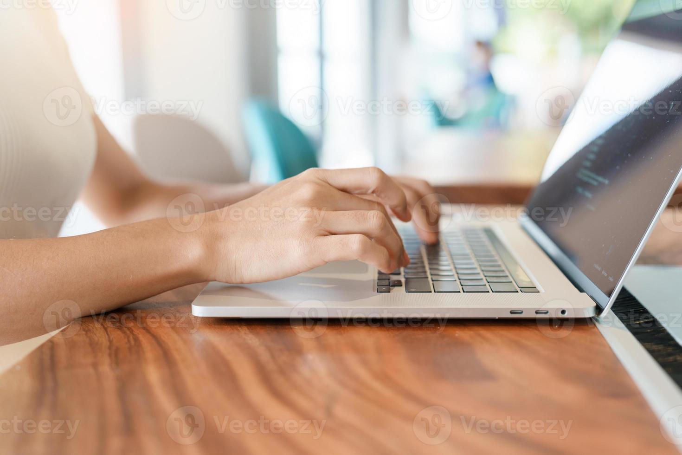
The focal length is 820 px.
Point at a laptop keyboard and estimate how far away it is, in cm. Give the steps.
Location: (458, 265)
Edge pixels: (378, 275), (518, 265)
Span in the image = sqrt((518 - 378)^2 + (275 - 265)^2) = 140 px
Actual span ≈ 8.6 cm
Depth = focal length * actual span / span in the image = 820 * 8.6 / 140 = 50.4 cm
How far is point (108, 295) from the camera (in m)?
0.452
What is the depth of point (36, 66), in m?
0.641
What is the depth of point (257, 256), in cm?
46.0
